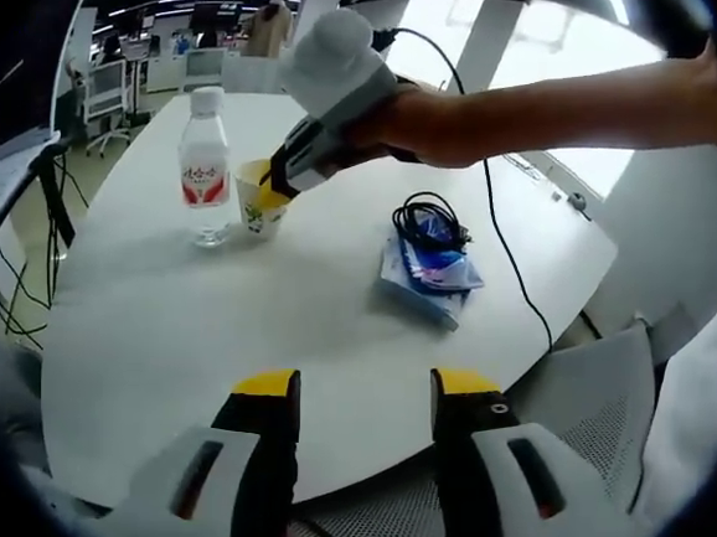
How much deeper does the blue-and-white packet seen at (431, 269) sit in the image than the cup seen at (258, 196)? (in cm)
8.7 centimeters.

closer to camera: the bottle seen at (205, 168) or the round white table seen at (297, 297)?
The bottle.

Which one is deeper in the image, the point at (546, 196) or the point at (464, 176)?
The point at (546, 196).

